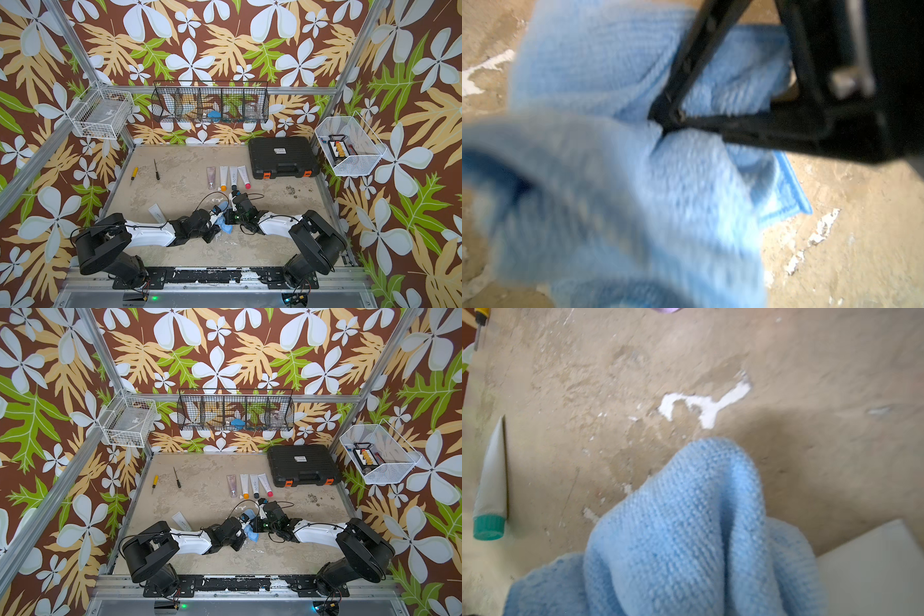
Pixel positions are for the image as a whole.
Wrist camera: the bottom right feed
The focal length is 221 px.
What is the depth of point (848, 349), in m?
0.096
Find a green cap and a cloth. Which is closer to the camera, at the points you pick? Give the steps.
Green cap: at (488, 527), depth ≈ 24.6 cm
Cloth: at (674, 554), depth ≈ 6.9 cm
Compare the depths: 6.9 < 24.6
Answer: cloth
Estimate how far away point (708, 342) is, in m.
0.135
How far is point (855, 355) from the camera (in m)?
0.094
